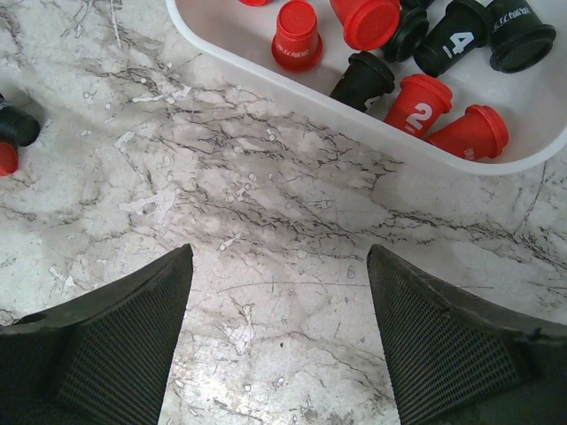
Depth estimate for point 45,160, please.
roughly 10.6 inches

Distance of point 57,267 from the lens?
roughly 10.2 inches

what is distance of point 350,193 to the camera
roughly 9.7 inches

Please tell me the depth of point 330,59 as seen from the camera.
roughly 10.0 inches

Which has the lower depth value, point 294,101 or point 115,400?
point 115,400

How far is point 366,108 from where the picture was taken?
roughly 9.0 inches

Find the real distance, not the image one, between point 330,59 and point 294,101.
roughly 2.6 inches

